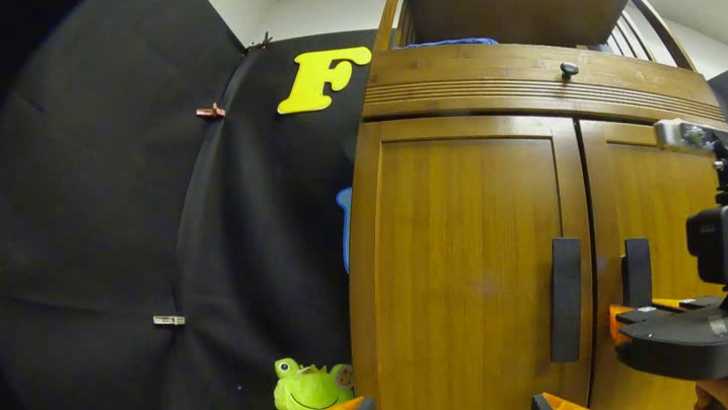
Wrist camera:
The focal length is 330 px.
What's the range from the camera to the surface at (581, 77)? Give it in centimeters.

35.1 cm.

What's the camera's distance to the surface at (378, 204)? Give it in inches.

15.4 in.

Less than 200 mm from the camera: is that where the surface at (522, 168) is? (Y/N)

N.

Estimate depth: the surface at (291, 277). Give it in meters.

0.875 m.

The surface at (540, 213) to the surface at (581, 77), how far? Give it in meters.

0.244 m.

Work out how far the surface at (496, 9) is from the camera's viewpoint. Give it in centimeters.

68.1 cm.

